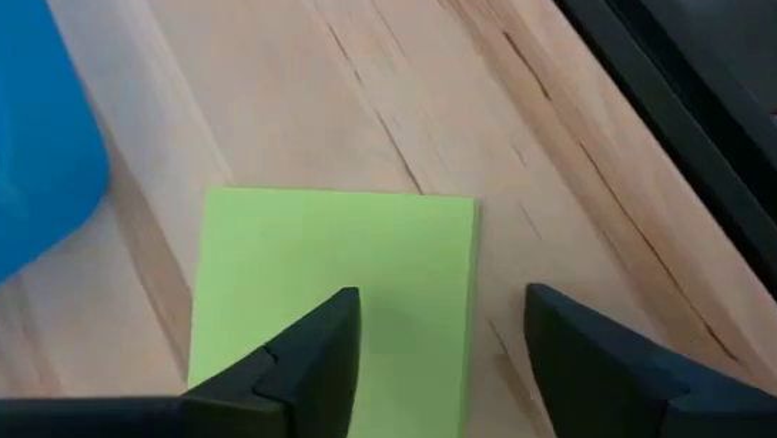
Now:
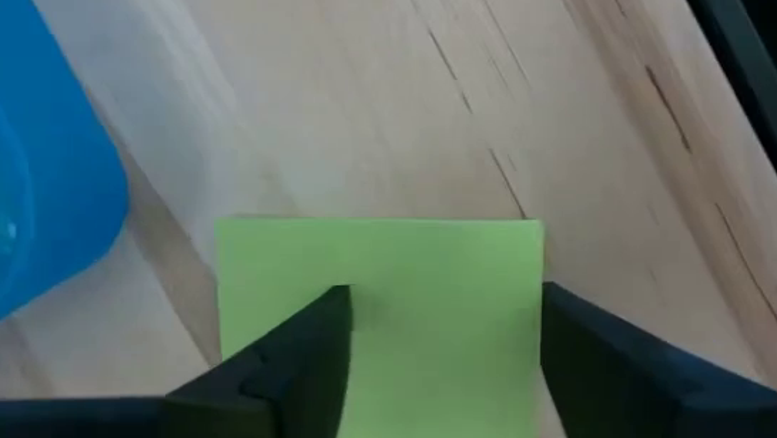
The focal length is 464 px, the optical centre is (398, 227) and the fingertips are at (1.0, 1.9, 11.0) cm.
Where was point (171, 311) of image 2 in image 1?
[143, 293]
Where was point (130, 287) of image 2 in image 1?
[107, 267]
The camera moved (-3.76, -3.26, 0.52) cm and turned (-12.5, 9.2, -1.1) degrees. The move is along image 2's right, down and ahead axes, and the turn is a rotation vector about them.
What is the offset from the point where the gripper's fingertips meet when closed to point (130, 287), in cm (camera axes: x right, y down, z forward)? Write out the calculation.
In image 1: (107, 267)
Lens distortion: small
With the camera's turn undone = (107, 267) rotated by (12.5, -9.2, 1.1) degrees = (-12, 157)
Shift in x = -12 - 130 = -142 px
Pixels from centre = -12 - 398 = -410 px
Depth = (focal length · move right - pixels from centre · move ahead) / shift = (464 · (-3.76) - (-410) · 0.52) / (-142) = (-1744.64 - (-213.2)) / (-142) = -1531.44 / (-142) = 10.8 cm
Right of the camera = (x - centre x) · depth / focal length = (130 - 398) · 10.8 / 464 = -6.2 cm
Down from the camera = (y - centre y) · depth / focal length = (287 - 227) · 10.8 / 464 = 1.4 cm
From the fingertips = (right, down, depth) - fingertips = (-6.2, 1.4, 10.8) - (1.0, 1.9, 11.0) = (-7.2, -0.5, -0.2) cm
Between the fingers? no
